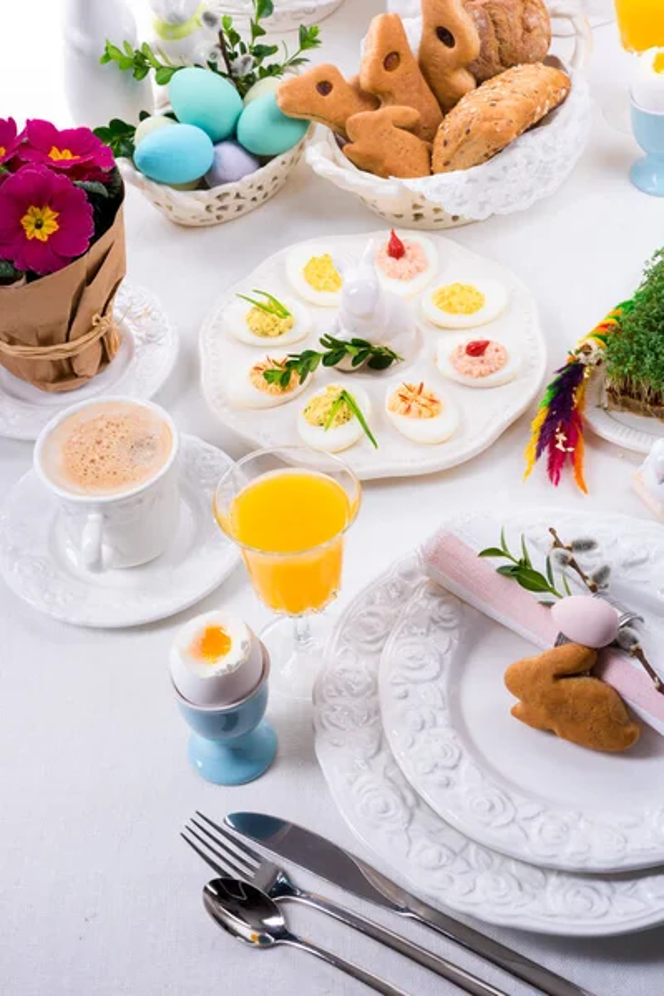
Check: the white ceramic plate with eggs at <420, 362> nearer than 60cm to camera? no
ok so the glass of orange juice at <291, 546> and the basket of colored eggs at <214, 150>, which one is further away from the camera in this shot the basket of colored eggs
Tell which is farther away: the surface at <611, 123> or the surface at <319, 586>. the surface at <611, 123>
